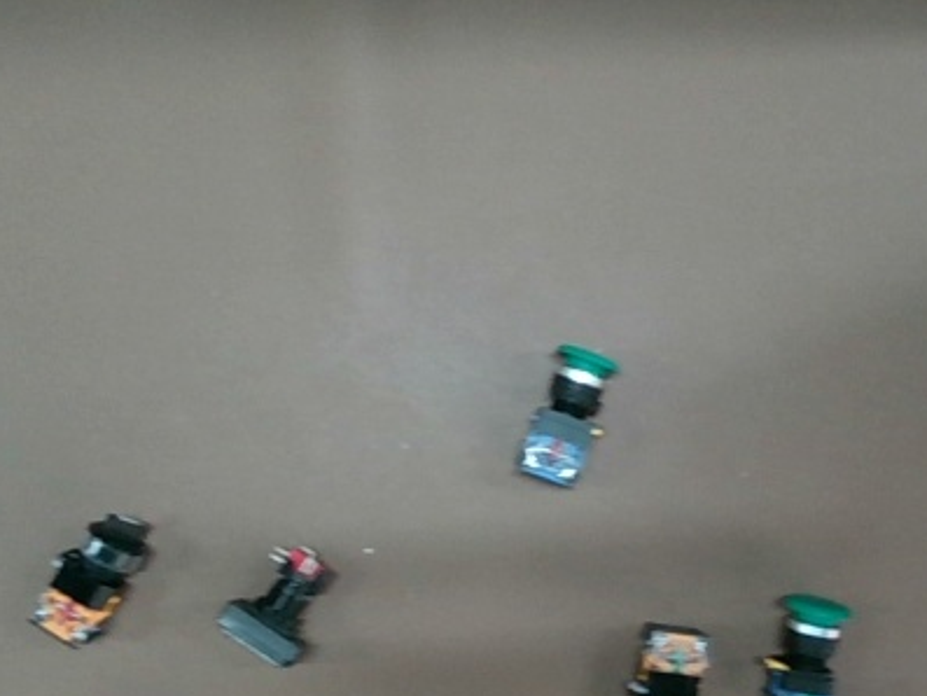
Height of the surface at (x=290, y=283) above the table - 0.000 metres
